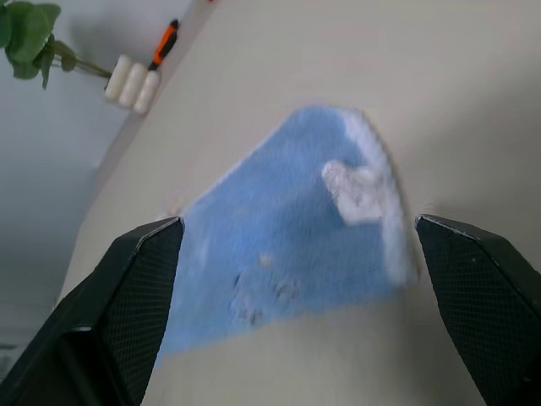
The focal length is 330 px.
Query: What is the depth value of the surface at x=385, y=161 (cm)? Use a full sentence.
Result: Seen from the camera, the surface at x=385, y=161 lies at a depth of 13.8 centimeters.
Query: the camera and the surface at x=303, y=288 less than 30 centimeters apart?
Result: Yes.
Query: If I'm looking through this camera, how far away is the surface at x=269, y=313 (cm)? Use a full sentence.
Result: The surface at x=269, y=313 lies at roughly 17.2 centimeters from the camera.
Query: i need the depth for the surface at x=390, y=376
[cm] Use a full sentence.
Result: The surface at x=390, y=376 sits 10.6 centimeters from the camera.
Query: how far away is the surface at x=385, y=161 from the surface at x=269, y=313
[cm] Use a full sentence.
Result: Going straight from the surface at x=269, y=313 to the surface at x=385, y=161 covers 9.5 centimeters.
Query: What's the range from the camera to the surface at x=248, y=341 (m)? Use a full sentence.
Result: The range from the camera to the surface at x=248, y=341 is 0.180 meters.
